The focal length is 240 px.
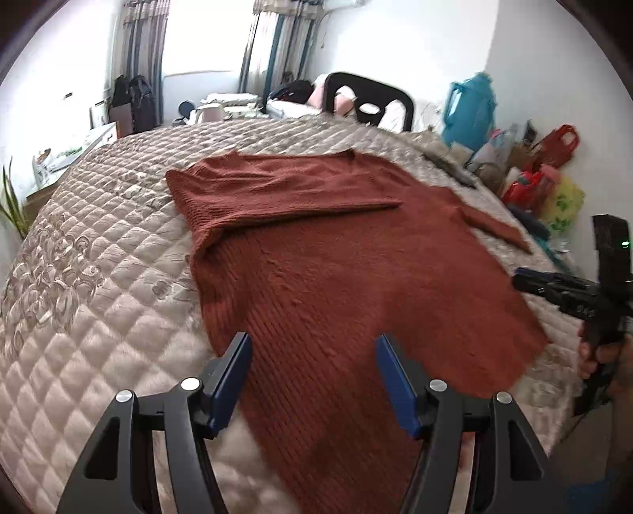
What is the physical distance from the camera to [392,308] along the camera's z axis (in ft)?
0.522

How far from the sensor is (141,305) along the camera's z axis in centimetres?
13.9

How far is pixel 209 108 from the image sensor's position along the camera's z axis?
1.047 metres

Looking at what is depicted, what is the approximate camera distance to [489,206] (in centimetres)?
41.8

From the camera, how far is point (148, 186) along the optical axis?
0.792ft

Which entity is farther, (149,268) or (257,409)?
(149,268)

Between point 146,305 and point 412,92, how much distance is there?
2.820 metres

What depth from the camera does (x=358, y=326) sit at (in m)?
0.143

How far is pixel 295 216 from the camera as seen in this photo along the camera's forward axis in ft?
0.713

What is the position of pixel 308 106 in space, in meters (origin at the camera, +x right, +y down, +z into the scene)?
(-0.058, -2.289, 2.792)

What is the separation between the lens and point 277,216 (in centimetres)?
20.8

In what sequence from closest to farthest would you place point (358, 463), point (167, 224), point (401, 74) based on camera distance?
point (358, 463) → point (167, 224) → point (401, 74)

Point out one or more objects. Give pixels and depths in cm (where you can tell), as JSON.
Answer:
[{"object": "rust-red knit sweater", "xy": [332, 261], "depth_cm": 18.7}, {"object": "dark chair", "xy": [368, 99], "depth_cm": 66.1}, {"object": "quilted bed", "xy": [103, 301]}, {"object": "teal bag", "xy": [471, 107], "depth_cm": 52.6}]

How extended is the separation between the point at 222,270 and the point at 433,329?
0.154 metres

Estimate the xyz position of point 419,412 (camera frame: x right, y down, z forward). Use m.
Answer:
(0.034, 0.044, 0.062)

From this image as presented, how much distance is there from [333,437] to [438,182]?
1.580ft

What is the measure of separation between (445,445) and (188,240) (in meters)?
0.215

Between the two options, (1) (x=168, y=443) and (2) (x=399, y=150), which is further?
(2) (x=399, y=150)
